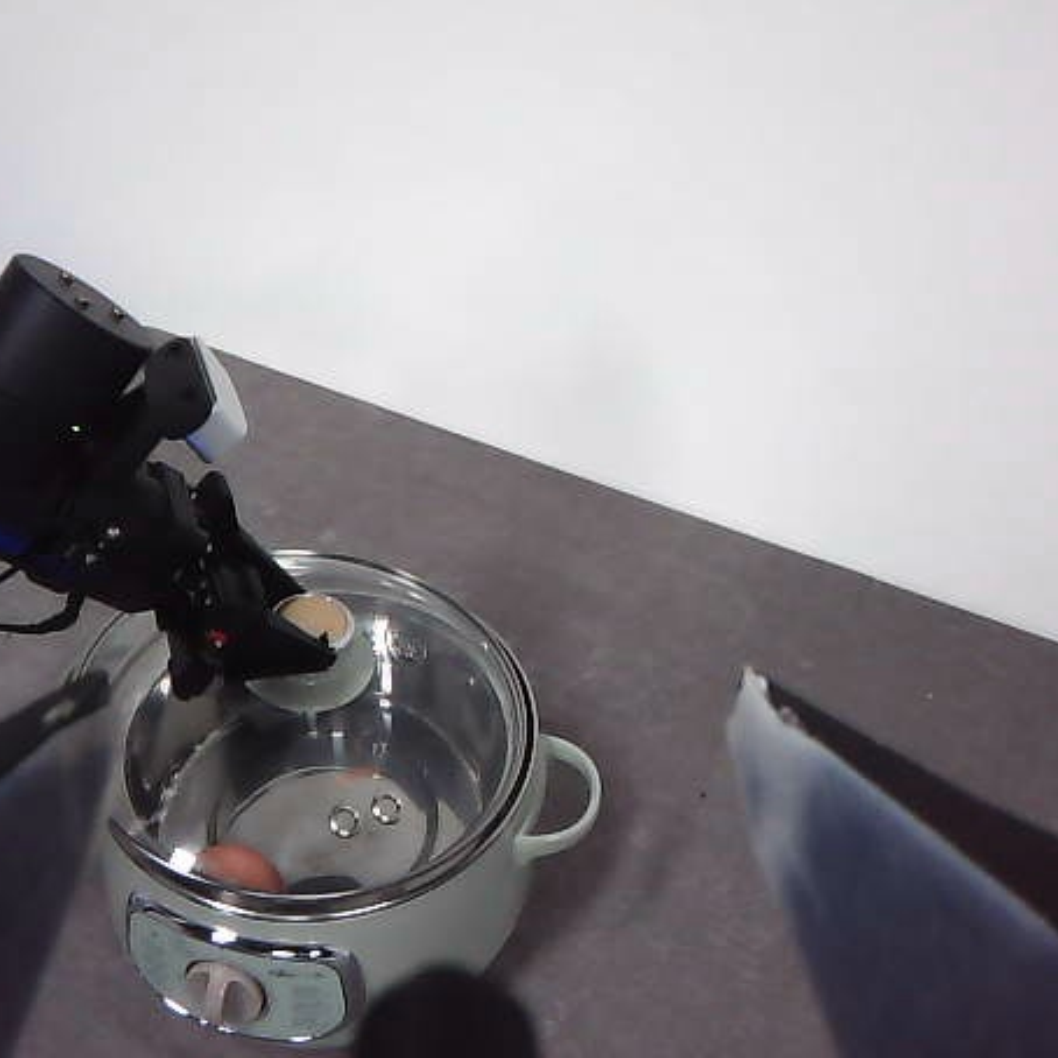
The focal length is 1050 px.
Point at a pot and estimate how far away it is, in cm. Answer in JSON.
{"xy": [320, 837], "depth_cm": 63.6}
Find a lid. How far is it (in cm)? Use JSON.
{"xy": [266, 800], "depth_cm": 65.5}
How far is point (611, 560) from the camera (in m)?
0.880
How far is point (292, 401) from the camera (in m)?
1.068
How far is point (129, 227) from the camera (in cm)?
110.5
